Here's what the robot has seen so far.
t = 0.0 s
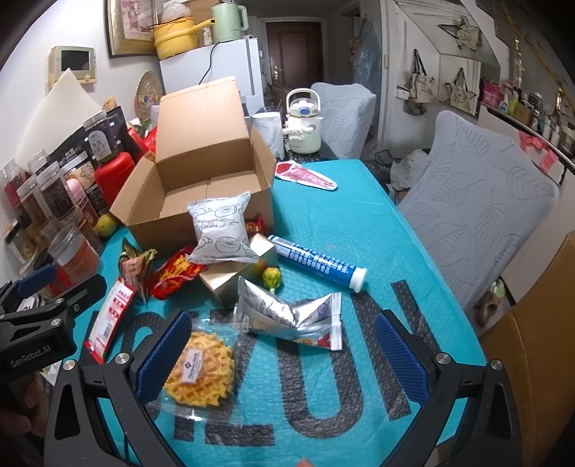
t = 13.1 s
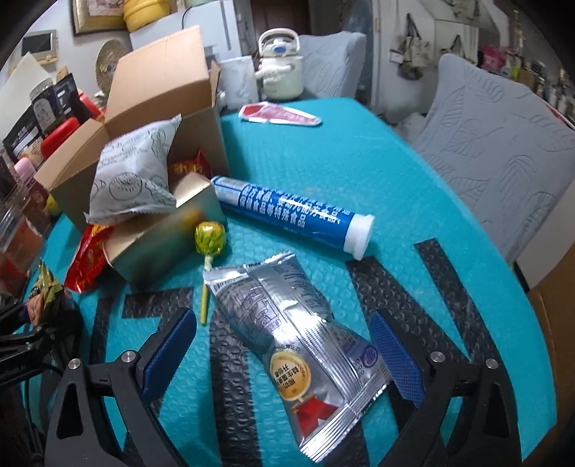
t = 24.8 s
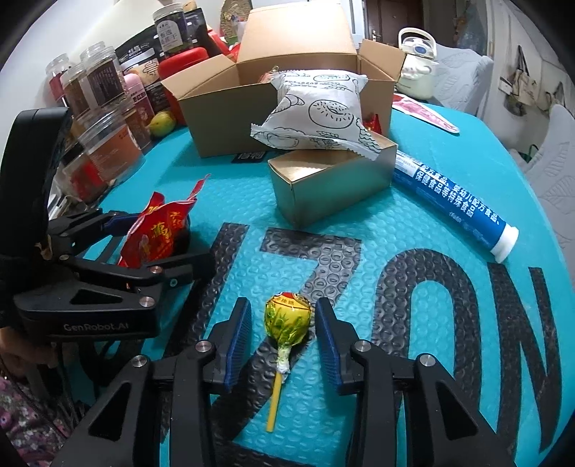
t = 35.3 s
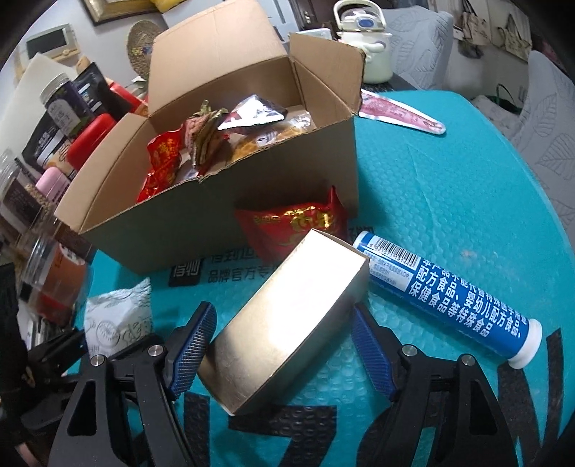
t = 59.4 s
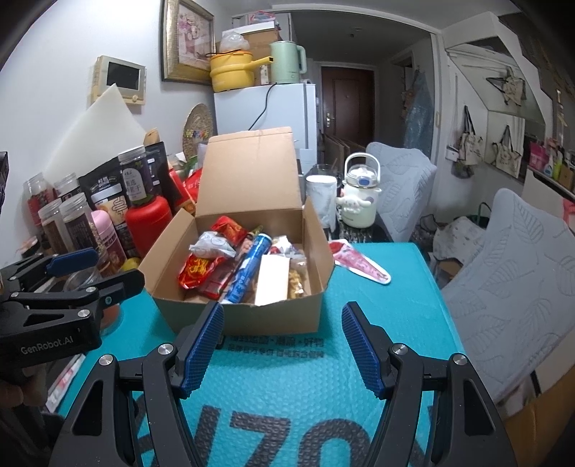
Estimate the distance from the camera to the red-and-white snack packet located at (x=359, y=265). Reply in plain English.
Maybe 40.9 centimeters.
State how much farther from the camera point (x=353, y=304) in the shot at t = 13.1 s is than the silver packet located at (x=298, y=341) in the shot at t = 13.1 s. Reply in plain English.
Around 4.0 centimeters, I think.
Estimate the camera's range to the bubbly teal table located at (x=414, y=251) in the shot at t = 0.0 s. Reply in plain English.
It's about 30.2 centimeters away.
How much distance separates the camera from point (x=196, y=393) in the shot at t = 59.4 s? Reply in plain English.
About 22.4 centimeters from the camera.
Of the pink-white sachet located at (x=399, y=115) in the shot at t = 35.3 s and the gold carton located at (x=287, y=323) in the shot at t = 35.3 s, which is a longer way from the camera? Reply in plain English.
The pink-white sachet lies farther out.
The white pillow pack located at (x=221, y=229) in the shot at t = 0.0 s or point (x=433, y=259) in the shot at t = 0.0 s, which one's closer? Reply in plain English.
Should be the white pillow pack located at (x=221, y=229) in the shot at t = 0.0 s.
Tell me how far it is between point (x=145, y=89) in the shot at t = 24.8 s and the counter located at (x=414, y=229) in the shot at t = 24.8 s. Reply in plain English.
Around 53.2 centimeters.
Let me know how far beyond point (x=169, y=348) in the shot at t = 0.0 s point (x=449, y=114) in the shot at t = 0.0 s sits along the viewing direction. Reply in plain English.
34.5 centimeters farther.
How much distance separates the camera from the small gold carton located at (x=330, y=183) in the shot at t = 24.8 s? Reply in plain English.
The depth is 14.3 centimeters.
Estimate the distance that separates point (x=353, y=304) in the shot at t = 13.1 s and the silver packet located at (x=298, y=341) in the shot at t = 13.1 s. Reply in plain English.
Roughly 5.6 centimeters.
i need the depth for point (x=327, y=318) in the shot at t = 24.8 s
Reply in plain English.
It's roughly 9.9 centimeters from the lens.
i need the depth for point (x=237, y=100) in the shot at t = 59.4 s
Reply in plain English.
It's 89.9 centimeters away.
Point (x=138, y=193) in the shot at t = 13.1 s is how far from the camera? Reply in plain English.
Around 12.1 centimeters.
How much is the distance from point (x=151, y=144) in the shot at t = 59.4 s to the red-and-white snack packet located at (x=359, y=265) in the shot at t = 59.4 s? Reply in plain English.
My estimate is 52.0 centimeters.
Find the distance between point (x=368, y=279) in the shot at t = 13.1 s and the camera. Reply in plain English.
Somewhere near 14.5 centimeters.
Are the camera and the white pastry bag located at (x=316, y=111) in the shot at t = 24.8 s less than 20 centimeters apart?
yes
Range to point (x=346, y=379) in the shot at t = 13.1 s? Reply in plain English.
8.4 centimeters or so.
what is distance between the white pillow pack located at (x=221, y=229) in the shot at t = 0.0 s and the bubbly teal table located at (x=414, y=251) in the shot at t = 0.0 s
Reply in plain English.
Looks like 28.1 centimeters.
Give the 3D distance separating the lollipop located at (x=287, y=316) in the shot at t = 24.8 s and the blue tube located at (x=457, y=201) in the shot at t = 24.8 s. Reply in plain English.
I'd say 15.1 centimeters.
